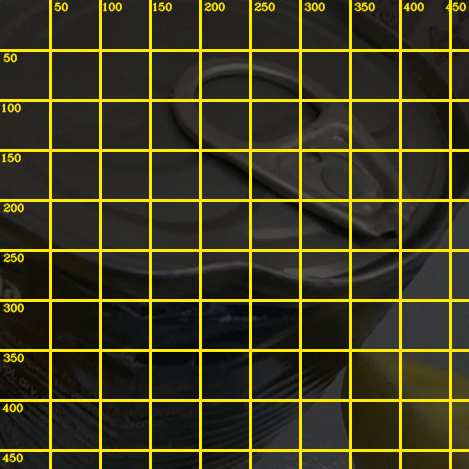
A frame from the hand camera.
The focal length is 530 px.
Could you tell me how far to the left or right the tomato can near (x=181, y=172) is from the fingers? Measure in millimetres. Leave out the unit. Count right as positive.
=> 1
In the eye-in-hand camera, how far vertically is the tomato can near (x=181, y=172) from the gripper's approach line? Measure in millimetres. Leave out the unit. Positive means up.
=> 46
